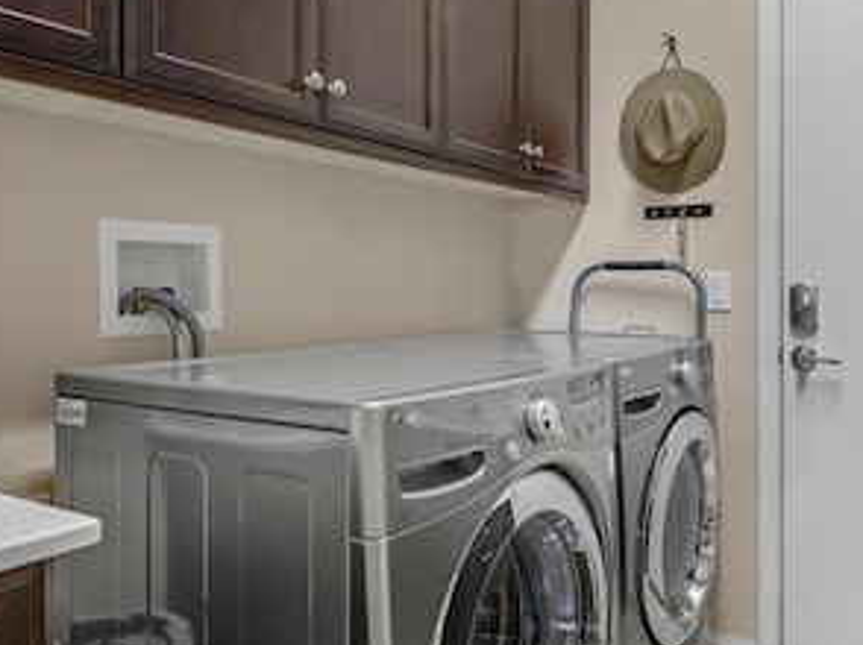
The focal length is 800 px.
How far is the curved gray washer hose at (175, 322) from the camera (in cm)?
160.0
